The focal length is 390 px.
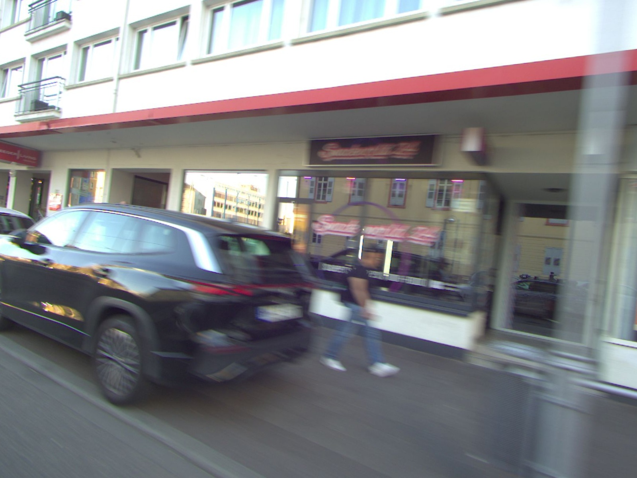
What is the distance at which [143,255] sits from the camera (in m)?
3.38

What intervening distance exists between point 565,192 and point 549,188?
398mm

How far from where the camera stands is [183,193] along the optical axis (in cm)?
956

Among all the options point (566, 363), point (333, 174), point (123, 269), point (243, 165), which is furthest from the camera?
point (243, 165)

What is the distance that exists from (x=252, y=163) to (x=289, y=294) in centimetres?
544

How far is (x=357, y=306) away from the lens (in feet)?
15.7

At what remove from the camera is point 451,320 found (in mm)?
5987

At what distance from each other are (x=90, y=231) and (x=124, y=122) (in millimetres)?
4945

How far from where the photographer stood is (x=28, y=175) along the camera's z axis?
14.6 metres

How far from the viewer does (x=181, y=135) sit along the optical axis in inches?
335

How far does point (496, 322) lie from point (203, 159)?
7201 millimetres

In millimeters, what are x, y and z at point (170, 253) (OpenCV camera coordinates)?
(-1213, 120, 3218)

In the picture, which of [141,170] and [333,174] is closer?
[333,174]

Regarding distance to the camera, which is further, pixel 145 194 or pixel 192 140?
pixel 145 194

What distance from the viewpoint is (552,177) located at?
5.61 meters

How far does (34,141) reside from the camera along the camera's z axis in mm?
11494

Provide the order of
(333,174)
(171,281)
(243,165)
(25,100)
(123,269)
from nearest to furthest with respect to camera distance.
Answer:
(171,281) → (123,269) → (333,174) → (243,165) → (25,100)

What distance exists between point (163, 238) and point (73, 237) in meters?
1.19

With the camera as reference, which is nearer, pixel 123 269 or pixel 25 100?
pixel 123 269

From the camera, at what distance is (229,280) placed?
3.01 metres

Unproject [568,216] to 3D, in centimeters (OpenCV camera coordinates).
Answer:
(760, -65, 1192)

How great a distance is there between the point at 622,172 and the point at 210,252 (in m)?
5.21

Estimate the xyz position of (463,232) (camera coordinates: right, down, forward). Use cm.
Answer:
(1047, -48, 2828)
